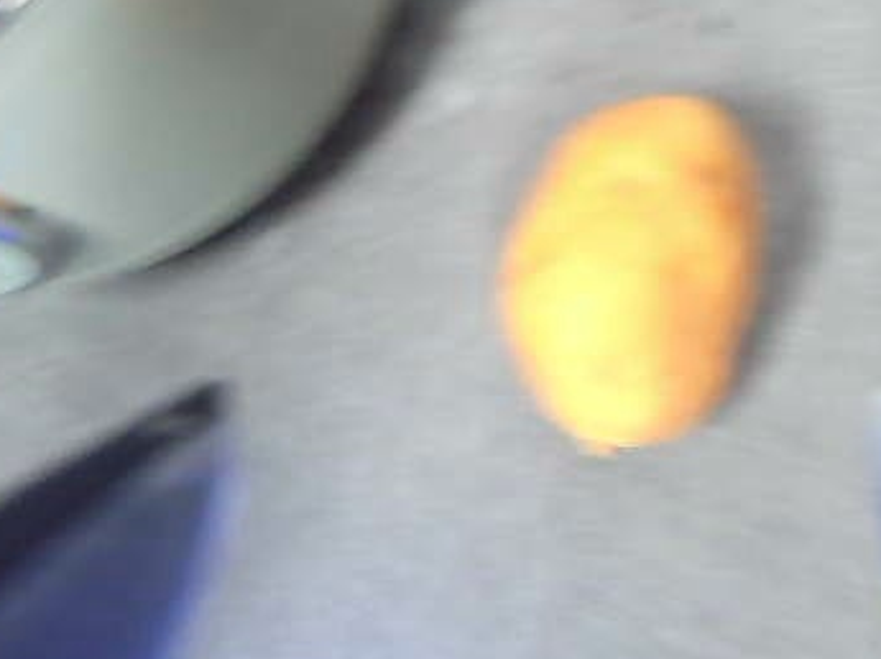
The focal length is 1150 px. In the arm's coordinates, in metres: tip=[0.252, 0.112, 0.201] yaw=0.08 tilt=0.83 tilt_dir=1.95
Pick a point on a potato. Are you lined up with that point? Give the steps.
Potato: pixel (634, 241)
Spot straight below the gripper: (773, 570)
Error right in the picture ≈ -0.021 m
Error up in the picture ≈ 0.073 m
Picture right, in the arm's axes = (cos(yaw), sin(yaw)) = (cos(0.08), sin(0.08)) = (0.997, 0.080)
Picture up, in the arm's axes = (-sin(yaw), cos(yaw)) = (-0.080, 0.997)
Move = error right × picture right + error up × picture up = -0.021 × (0.997, 0.080) + 0.073 × (-0.080, 0.997) = (-0.027, 0.071) m
Target = tip + move = (0.252, 0.112) + (-0.027, 0.071) = (0.225, 0.183) m
Distance to move = √((-0.027)² + 0.071²) = 0.076 m
Lined up (within 0.02 m)? 0.076 ≥ 0.02, so no
